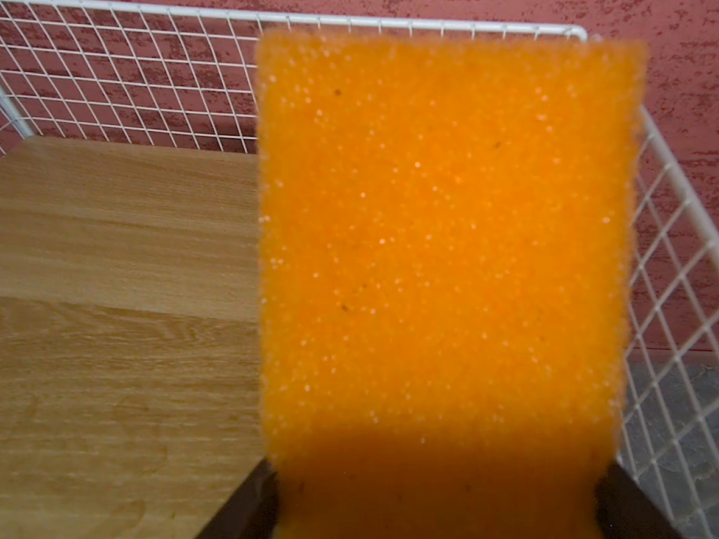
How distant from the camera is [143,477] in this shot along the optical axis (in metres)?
0.134

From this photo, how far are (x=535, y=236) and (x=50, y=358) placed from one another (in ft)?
0.543

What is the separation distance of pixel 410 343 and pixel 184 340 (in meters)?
0.109

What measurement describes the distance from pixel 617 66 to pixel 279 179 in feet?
0.207

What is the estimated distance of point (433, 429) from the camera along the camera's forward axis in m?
0.078

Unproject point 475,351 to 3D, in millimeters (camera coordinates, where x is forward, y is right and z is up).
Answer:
(75, 22, -14)

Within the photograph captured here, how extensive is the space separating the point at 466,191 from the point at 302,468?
0.191 feet

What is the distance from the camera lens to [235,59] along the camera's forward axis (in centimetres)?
34.3

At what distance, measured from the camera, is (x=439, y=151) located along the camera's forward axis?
0.228ft

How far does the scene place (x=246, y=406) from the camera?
14.2 centimetres

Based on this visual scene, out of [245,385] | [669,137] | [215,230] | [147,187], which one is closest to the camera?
[245,385]

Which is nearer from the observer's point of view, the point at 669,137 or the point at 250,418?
the point at 250,418

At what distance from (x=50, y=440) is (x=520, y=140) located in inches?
6.11

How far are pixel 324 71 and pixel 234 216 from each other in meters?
0.138

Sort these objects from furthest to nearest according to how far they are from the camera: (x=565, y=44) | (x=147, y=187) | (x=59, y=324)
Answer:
(x=147, y=187), (x=59, y=324), (x=565, y=44)

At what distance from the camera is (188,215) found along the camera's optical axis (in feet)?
0.666

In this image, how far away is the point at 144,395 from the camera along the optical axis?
149 mm

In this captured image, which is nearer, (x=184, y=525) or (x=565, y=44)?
(x=565, y=44)

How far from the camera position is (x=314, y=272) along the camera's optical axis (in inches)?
3.06

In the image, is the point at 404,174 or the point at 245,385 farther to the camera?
the point at 245,385

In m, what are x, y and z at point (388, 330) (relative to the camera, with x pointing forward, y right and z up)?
(0.077, 0.006, -0.010)

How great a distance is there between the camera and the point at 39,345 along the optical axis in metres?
0.166

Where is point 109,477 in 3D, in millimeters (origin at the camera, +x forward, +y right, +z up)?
(135, -67, -53)
